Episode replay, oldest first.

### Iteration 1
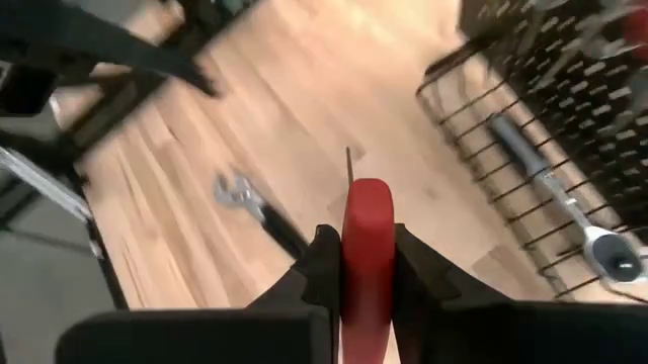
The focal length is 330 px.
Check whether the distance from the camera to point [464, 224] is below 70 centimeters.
Yep
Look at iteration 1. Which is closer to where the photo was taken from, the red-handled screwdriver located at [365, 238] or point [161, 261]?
From the camera's viewpoint, the closer of the red-handled screwdriver located at [365, 238] and point [161, 261] is the red-handled screwdriver located at [365, 238].

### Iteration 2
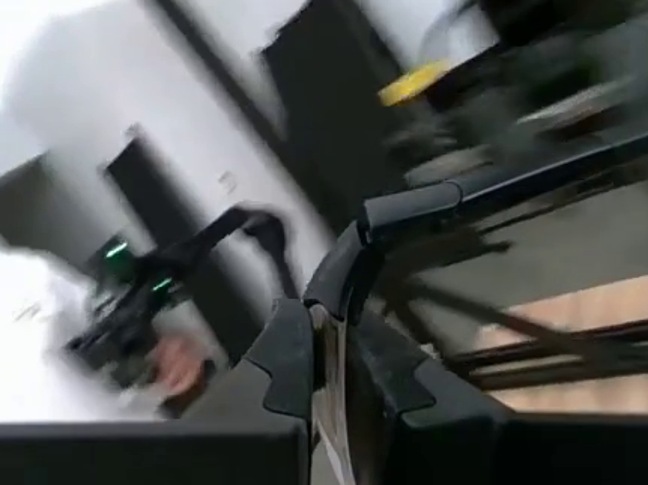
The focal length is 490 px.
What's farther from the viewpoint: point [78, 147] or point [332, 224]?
Of the pair point [78, 147] and point [332, 224], the one farther out is point [78, 147].
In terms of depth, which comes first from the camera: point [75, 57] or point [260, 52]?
Comparing point [75, 57] and point [260, 52], the smaller distance from the camera belongs to point [75, 57].
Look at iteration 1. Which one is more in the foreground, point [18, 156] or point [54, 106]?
Of the two, point [18, 156] and point [54, 106], the one nearest the camera is point [18, 156].
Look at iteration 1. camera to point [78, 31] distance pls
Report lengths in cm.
Looking through the camera, point [78, 31] is about 12 centimeters away.
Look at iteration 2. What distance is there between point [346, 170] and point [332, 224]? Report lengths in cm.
Measured in 3D, the distance from point [346, 170] to point [332, 224] is 236 centimeters.
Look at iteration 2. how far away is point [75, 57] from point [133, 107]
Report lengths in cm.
A string stretched from point [133, 107] to point [75, 57] would measure 41 centimeters.
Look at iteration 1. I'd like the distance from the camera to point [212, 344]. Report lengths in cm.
The range from the camera to point [212, 344] is 4 centimeters.
